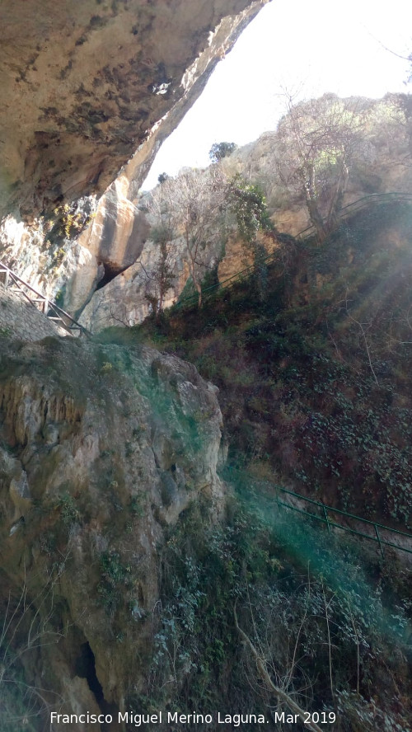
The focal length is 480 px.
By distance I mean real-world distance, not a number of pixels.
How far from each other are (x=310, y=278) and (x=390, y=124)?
10.1 m

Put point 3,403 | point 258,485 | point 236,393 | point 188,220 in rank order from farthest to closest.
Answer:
point 188,220 > point 236,393 > point 258,485 > point 3,403

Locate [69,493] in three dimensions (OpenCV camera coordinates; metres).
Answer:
(-1.86, 1.74, 6.54)

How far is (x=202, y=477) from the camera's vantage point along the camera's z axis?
846 cm

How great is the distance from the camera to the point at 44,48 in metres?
6.98

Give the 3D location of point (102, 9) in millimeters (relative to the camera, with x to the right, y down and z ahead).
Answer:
(-1400, -4823, 6480)

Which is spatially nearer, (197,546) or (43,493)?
(43,493)

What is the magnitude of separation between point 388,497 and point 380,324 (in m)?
6.01

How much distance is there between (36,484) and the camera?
254 inches

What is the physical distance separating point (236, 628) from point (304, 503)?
13.6 ft

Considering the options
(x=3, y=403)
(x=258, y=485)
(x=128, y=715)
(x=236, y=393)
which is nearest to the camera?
(x=128, y=715)

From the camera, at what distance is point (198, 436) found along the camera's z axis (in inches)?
355

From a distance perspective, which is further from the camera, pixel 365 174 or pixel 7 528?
pixel 365 174

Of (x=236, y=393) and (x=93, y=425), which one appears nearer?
(x=93, y=425)

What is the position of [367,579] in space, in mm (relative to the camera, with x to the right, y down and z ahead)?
(3073, 4063, 9133)

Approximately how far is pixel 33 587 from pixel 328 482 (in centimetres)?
729

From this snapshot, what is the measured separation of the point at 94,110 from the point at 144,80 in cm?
119

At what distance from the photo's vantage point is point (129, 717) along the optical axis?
544cm

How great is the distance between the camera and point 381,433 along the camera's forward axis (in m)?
12.3

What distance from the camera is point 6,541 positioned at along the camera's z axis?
20.0 ft

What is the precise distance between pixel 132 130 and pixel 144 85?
1.25 meters

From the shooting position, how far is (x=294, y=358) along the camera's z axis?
1409 centimetres

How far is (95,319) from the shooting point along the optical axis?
3123 cm
